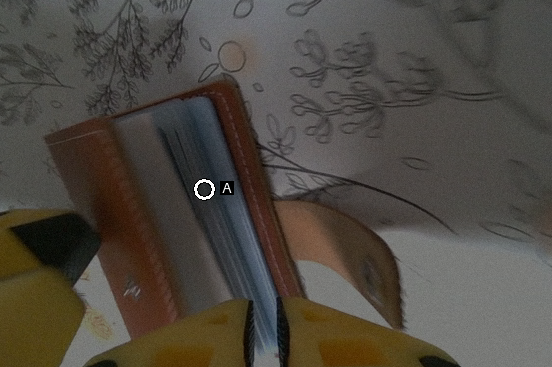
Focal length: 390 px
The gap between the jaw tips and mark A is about 2 inches.
